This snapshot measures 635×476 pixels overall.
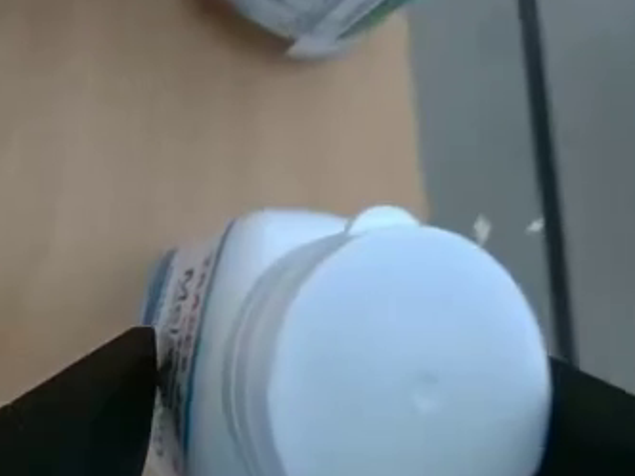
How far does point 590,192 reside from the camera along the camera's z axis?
173.2 cm

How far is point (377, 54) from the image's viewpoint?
0.182 metres

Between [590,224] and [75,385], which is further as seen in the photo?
[590,224]

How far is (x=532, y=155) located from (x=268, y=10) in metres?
1.615

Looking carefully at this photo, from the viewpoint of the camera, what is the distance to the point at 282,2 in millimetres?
135

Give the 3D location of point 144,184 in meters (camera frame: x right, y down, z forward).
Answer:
(-0.041, -0.013, 0.144)

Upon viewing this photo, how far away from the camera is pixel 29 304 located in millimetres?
128

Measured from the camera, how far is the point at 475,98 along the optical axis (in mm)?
1581

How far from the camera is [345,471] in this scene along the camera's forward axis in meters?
0.069

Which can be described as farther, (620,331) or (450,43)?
(620,331)

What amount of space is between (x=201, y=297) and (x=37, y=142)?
2.68 inches

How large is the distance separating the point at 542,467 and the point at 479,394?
0.052 ft

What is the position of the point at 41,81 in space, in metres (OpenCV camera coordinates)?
(-0.063, -0.036, 0.136)

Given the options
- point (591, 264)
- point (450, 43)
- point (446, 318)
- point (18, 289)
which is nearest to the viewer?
point (446, 318)

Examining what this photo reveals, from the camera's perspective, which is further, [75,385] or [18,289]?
[18,289]

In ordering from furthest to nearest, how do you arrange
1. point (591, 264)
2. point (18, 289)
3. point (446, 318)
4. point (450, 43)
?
point (591, 264) → point (450, 43) → point (18, 289) → point (446, 318)

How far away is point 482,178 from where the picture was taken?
1.563 metres

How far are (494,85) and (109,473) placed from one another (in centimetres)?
166.0

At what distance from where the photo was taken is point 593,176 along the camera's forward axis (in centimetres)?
174.7

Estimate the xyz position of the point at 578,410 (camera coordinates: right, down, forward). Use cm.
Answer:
(3.1, 2.1, 7.7)

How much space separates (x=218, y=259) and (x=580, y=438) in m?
0.053

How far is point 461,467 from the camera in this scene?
0.074 meters
